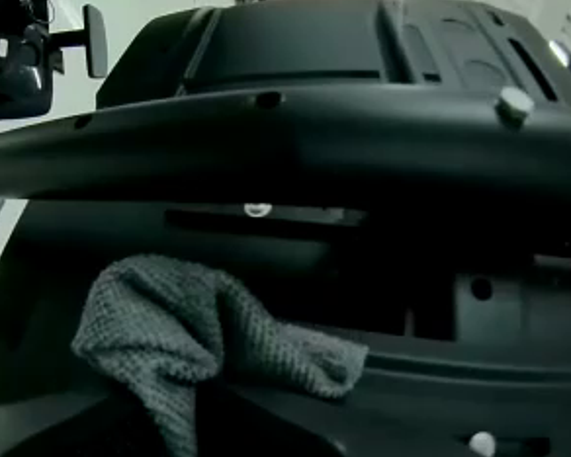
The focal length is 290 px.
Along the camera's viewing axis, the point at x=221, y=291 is 97 millimetres out.
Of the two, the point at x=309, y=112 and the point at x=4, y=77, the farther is the point at x=4, y=77.
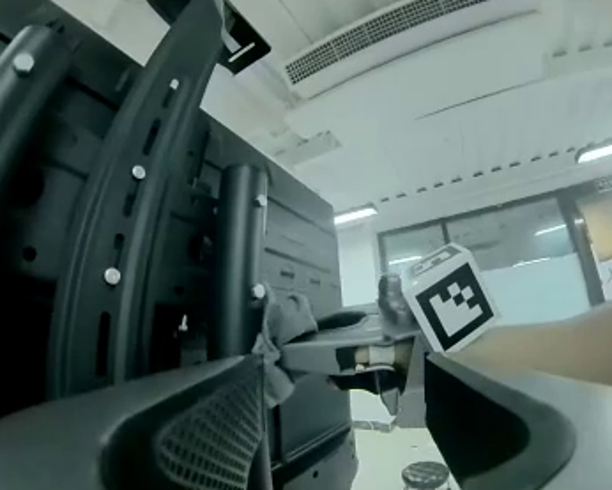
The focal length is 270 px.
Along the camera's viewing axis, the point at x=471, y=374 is 63 millimetres out.
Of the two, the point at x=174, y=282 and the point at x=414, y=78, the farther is the point at x=414, y=78.
